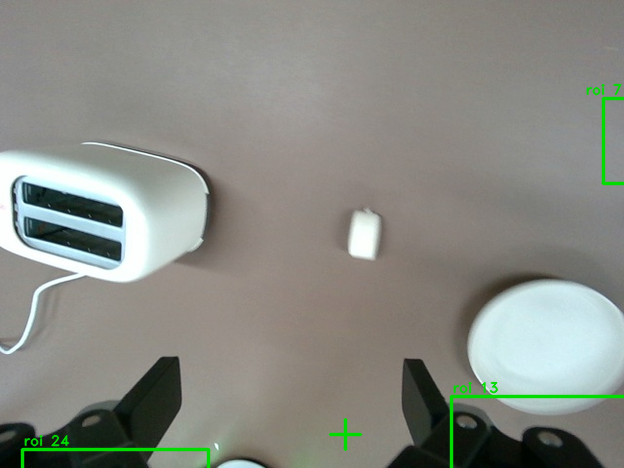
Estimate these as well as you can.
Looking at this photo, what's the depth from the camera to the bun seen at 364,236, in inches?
around 20 inches
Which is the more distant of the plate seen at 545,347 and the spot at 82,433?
the plate seen at 545,347
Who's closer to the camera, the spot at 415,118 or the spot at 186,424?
the spot at 415,118
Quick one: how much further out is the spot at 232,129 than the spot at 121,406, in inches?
around 16 inches
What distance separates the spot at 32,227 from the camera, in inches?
around 18 inches
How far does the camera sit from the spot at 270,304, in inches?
around 23 inches
